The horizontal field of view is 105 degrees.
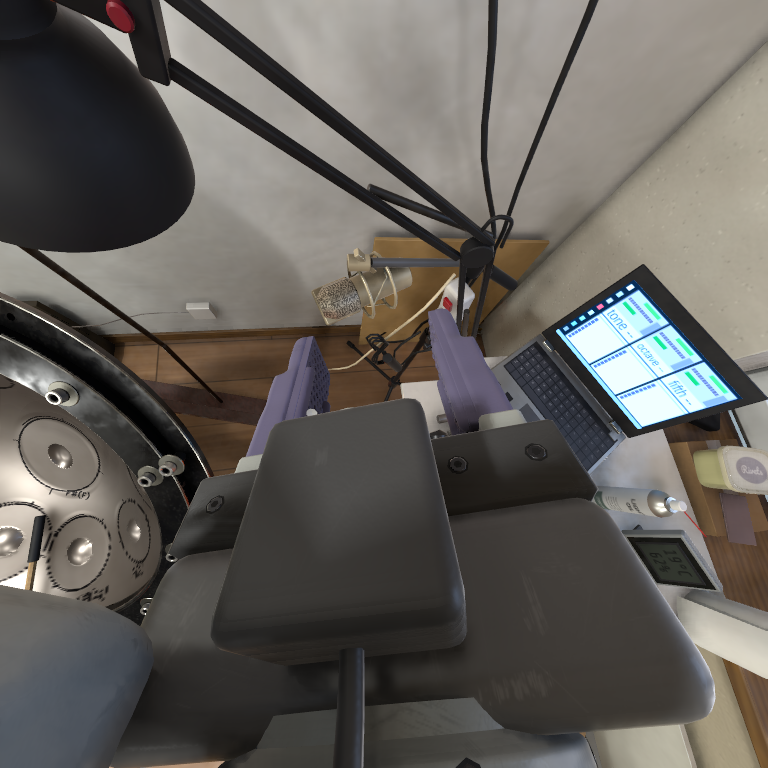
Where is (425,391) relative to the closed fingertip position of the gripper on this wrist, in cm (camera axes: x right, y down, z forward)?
(10.9, 4.0, 57.8)

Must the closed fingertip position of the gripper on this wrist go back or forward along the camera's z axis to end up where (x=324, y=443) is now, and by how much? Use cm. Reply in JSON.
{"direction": "back", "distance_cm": 10.5}

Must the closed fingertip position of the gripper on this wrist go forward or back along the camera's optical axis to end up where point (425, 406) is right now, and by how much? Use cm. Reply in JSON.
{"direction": "forward", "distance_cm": 56.7}

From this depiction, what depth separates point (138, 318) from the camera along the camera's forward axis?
112.7cm

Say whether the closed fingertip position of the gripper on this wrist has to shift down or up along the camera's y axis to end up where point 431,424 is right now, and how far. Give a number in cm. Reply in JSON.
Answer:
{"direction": "down", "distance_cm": 12.0}

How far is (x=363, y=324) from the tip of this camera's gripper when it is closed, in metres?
1.14

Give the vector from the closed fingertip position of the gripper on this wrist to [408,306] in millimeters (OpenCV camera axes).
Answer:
(104, -295, 1026)

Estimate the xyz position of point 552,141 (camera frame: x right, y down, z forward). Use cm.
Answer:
(38.4, -55.3, 66.2)

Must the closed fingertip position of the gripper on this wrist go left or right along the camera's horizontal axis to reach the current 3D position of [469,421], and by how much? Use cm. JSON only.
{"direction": "right", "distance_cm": 3.1}

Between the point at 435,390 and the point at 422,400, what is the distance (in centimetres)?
4.5

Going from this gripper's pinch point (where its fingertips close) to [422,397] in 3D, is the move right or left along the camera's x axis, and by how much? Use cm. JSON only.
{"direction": "right", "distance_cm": 10.1}

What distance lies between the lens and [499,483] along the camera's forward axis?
0.06 metres

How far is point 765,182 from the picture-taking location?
54.6 centimetres

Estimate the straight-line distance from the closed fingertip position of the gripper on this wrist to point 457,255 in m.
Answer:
0.21

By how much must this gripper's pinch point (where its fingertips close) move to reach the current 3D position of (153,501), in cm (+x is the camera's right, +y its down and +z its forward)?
(-33.4, 19.3, 27.0)

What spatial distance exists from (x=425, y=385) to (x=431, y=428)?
109mm

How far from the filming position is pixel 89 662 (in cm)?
2.6

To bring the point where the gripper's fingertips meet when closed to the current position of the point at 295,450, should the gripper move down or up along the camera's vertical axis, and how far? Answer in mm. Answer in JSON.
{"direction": "down", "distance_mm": 33}

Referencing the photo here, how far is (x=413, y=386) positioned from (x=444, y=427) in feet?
0.42

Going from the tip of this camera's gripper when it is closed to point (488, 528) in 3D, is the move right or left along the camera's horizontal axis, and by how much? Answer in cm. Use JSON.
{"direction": "right", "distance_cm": 2.4}
